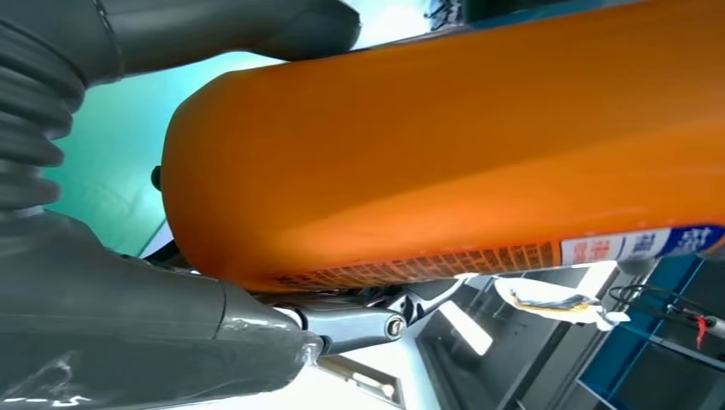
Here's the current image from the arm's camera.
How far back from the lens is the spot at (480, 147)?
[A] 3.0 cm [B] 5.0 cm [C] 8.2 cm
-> C
